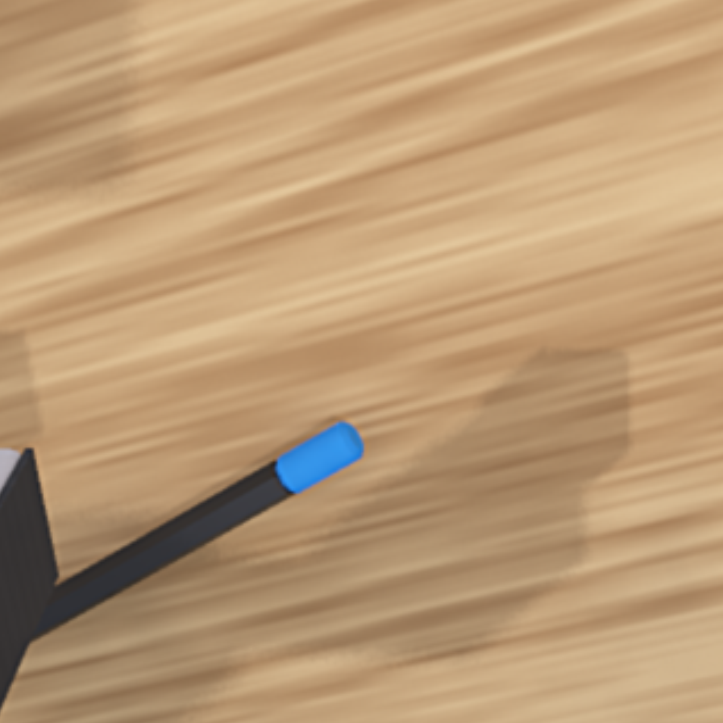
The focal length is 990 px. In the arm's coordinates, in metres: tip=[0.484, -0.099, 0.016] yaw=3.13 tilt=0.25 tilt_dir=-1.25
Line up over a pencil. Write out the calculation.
Pencil: at (203, 524)
Where the gripper would land: (427, 372)
Offset right in the image ≈ -0.039 m
Offset up in the image ≈ -0.027 m
Image right, in the arm's axes = (cos(yaw), sin(yaw)) = (cos(3.13), sin(3.13)) = (-1.000, 0.012)
Image up, in the arm's axes = (-sin(yaw), cos(yaw)) = (-0.012, -1.000)
Move = offset right × image right + offset up × image up = -0.039 × (-1.000, 0.012) + (-0.027) × (-0.012, -1.000) = (0.039, 0.027) m
Target = tip + move = (0.484, -0.099) + (0.039, 0.027) = (0.523, -0.072) m
Distance to move = √(0.039² + 0.027²) = 0.047 m
Lined up before moving (within 0.02 m)? 0.047 ≥ 0.02, so no
